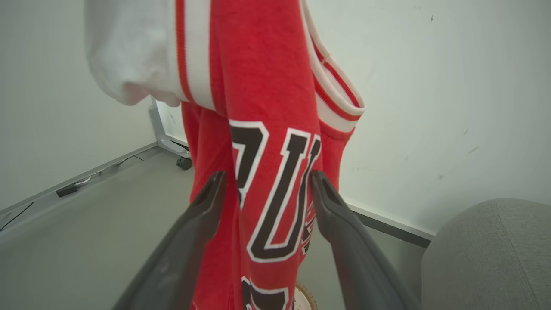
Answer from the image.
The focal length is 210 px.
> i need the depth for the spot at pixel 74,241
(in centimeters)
~61.0 centimeters
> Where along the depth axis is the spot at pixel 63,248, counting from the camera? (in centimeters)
~58.8 centimeters
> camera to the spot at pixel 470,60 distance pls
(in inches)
~15.8 inches
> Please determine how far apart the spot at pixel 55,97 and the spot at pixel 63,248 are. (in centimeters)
~46.3 centimeters
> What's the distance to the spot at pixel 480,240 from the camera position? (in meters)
~0.339 meters
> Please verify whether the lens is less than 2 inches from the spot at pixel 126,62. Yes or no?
no
